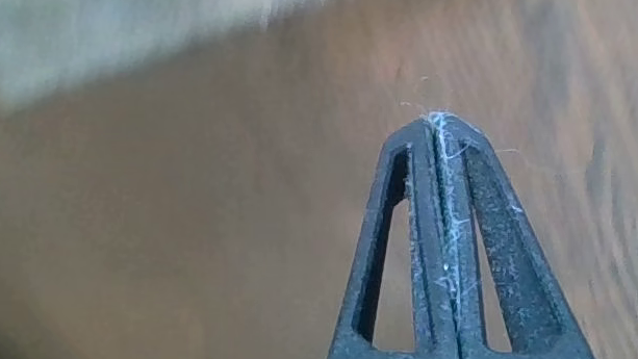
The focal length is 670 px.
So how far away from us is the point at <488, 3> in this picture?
It's roughly 223 mm from the lens.
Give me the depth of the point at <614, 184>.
That's 247 mm.
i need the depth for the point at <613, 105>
It's about 225 mm away.
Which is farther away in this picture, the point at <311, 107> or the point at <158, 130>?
Farther: the point at <158, 130>
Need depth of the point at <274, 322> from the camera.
Somewhere near 472 mm.
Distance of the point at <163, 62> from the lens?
The depth is 342 mm.
